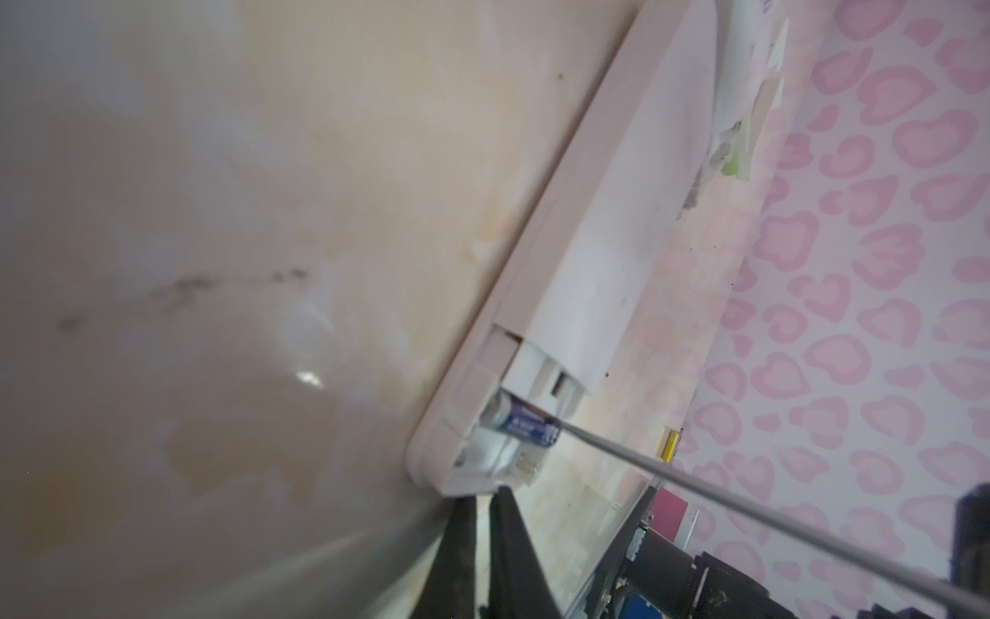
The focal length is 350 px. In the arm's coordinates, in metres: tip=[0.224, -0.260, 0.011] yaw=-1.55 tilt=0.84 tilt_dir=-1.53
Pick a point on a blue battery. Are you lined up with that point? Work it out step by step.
Blue battery: pixel (524, 423)
Where the gripper would land if lowered vertically: (464, 497)
Gap right in the picture ≈ 0.007 m
Gap up in the picture ≈ 0.029 m
Picture right, in the arm's axes = (cos(yaw), sin(yaw)) = (cos(-1.55), sin(-1.55)) = (0.021, -1.000)
Picture up, in the arm's axes = (-sin(yaw), cos(yaw)) = (1.000, 0.021)
Move = gap right * picture right + gap up * picture up = 0.007 * (0.021, -1.000) + 0.029 * (1.000, 0.021) = (0.029, -0.006) m
New position = tip + move = (0.224, -0.260) + (0.029, -0.006) = (0.253, -0.266) m
Length of the move = sqrt(0.029^2 + (-0.006)^2) = 0.030 m
Lined up (within 0.02 m)? 0.030 >= 0.02, so no
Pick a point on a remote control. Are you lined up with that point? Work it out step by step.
Remote control: pixel (589, 269)
Where the gripper would land if lowered vertically: (464, 497)
Gap right in the picture ≈ 0.025 m
Gap up in the picture ≈ 0.060 m
Picture right, in the arm's axes = (cos(yaw), sin(yaw)) = (cos(-1.55), sin(-1.55)) = (0.021, -1.000)
Picture up, in the arm's axes = (-sin(yaw), cos(yaw)) = (1.000, 0.021)
Move = gap right * picture right + gap up * picture up = 0.025 * (0.021, -1.000) + 0.060 * (1.000, 0.021) = (0.061, -0.024) m
New position = tip + move = (0.224, -0.260) + (0.061, -0.024) = (0.285, -0.284) m
Length of the move = sqrt(0.061^2 + (-0.024)^2) = 0.066 m
Lined up (within 0.02 m)? 0.066 >= 0.02, so no
